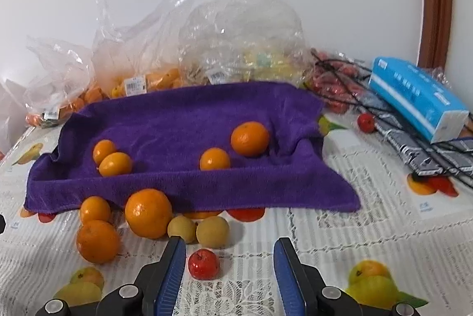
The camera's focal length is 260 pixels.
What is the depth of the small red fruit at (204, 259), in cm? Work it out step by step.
True size ≈ 2.4 cm
Endpoints: (204, 248), (204, 280)
Size in pixels = 280 − 248 = 32 px
Distance from the camera = focal length × true size ÷ size in pixels = 260 × 2.4 ÷ 32 = 19.5 cm
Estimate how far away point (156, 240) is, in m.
0.22
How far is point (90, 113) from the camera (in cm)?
37.1
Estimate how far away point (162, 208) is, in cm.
21.0
